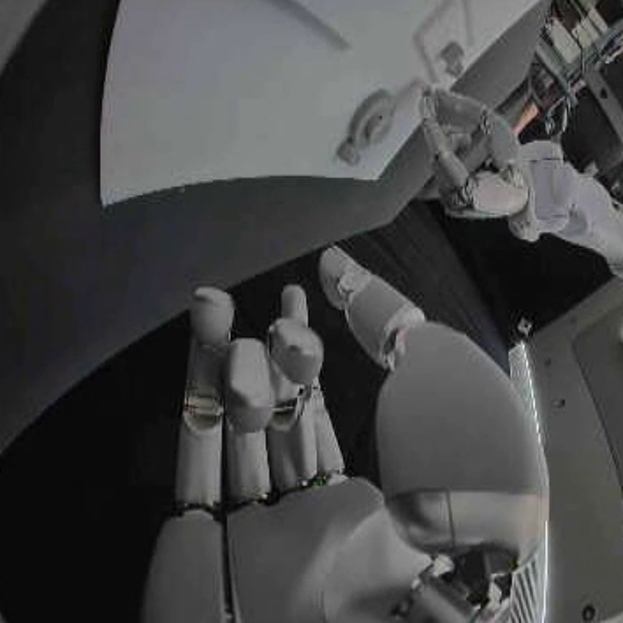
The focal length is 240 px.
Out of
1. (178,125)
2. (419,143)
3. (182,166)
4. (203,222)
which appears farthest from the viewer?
(419,143)

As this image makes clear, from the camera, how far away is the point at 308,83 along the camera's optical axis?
0.150m

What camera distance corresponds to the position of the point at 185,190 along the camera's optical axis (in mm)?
162

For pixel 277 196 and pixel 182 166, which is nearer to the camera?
pixel 182 166

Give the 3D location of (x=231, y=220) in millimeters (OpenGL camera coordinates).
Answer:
(-81, 73, -230)

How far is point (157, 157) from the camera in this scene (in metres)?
0.118

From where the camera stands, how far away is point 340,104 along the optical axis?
0.188 meters

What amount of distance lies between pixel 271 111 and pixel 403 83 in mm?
163

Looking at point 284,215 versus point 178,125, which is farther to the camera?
point 284,215

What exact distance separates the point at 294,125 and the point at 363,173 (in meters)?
0.196

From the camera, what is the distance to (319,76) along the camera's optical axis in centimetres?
14.9

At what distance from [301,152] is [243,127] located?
0.076 metres

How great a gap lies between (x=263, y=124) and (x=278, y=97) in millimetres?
19

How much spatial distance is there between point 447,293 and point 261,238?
2.425 meters

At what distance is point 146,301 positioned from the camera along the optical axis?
8.29 inches

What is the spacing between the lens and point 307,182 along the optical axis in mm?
275

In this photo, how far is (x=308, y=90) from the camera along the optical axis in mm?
156

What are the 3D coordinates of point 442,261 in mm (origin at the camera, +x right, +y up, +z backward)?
(1382, 461, -2279)

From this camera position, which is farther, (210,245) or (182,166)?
(210,245)

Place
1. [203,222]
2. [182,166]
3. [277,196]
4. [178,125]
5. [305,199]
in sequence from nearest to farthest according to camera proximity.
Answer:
[178,125] → [182,166] → [203,222] → [277,196] → [305,199]

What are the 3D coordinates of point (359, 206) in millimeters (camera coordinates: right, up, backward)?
(98, 178, -479)

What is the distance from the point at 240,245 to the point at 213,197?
0.292ft

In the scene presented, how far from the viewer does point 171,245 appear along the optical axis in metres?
0.190
